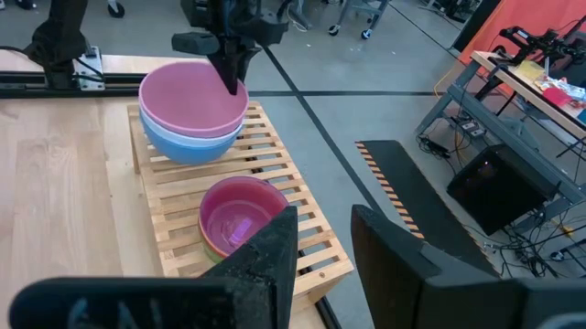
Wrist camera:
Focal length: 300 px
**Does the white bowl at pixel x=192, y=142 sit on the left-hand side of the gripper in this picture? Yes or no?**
Yes

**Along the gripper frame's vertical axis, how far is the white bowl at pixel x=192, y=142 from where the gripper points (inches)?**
Down by 2.1 inches

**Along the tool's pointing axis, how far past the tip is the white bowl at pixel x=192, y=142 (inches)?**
Roughly 11.2 inches

